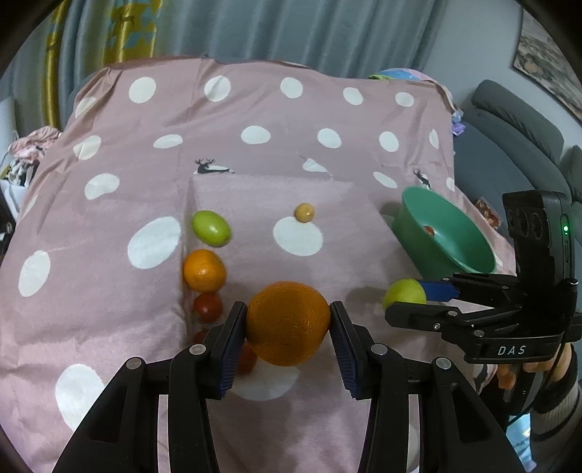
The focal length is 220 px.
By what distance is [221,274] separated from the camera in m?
0.203

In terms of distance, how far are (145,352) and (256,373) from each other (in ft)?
0.310

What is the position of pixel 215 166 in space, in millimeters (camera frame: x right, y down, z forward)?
(-132, -147, 369)

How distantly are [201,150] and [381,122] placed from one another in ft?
1.746

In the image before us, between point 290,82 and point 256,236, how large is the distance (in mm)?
488

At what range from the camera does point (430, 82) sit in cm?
51.8

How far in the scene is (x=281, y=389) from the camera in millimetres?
143

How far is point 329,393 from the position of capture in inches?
5.75

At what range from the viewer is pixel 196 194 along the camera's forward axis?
0.282m

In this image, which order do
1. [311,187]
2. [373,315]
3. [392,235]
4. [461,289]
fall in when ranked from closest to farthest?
[461,289], [373,315], [392,235], [311,187]

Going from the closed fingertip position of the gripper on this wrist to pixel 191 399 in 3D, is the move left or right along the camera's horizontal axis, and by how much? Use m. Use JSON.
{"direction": "left", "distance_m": 0.029}

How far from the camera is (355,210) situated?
1.108ft

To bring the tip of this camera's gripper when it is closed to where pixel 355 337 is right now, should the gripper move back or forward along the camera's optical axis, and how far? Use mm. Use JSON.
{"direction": "back", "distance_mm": 45}

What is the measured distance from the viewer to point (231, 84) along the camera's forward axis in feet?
1.421

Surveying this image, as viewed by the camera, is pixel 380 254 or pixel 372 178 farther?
pixel 372 178

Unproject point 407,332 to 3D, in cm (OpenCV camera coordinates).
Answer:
(13.4, 9.5, 21.5)

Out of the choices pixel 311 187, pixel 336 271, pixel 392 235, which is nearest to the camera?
pixel 336 271

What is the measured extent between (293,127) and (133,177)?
0.396 meters

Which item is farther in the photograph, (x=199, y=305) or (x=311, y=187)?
(x=311, y=187)

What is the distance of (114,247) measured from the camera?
0.204 metres

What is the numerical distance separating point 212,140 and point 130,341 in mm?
438

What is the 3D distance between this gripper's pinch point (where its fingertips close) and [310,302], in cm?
3.0

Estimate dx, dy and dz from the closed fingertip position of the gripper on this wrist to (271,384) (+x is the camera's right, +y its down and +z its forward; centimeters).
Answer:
(-1.3, 6.6, 1.4)

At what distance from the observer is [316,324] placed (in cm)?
9.8

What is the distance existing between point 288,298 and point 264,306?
12 mm

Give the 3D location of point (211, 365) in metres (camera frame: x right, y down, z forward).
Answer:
(-0.028, 0.042, 0.070)

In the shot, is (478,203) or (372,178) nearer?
(372,178)
